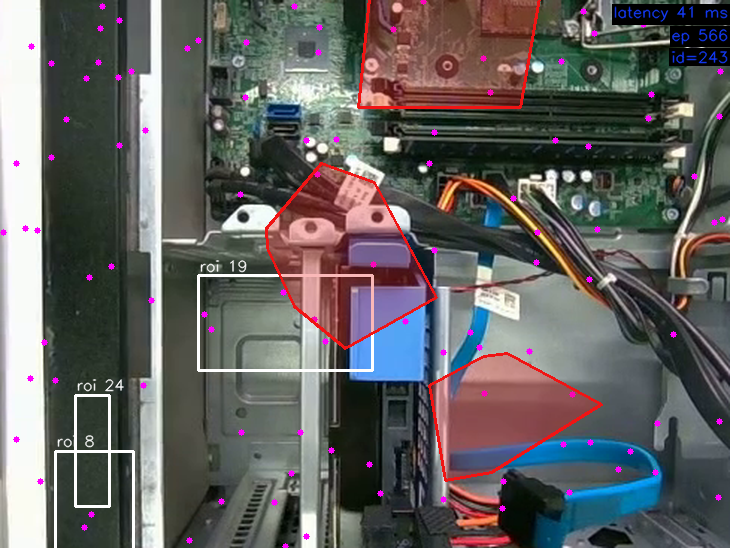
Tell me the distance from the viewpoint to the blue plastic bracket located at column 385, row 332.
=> Approximately 16.3 cm
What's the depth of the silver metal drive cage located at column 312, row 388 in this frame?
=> Approximately 16.4 cm
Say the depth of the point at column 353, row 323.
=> Approximately 16.2 cm
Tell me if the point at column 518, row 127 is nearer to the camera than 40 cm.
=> Yes
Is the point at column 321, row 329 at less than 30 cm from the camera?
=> Yes
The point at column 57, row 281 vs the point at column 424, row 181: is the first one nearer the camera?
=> Yes
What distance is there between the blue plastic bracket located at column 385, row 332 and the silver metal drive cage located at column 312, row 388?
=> Approximately 2.6 cm
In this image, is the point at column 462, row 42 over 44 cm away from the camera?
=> No
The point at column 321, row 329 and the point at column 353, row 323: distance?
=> Approximately 1.0 cm
